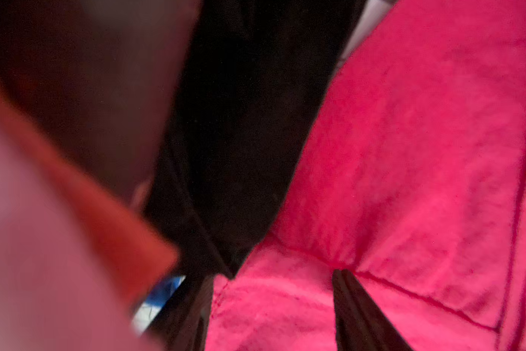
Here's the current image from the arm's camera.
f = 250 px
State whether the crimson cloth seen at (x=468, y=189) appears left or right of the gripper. Right
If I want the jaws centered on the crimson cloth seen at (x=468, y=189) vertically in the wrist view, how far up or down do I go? Up: 1.1 in
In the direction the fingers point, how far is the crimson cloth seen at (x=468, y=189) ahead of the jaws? ~0.7 in
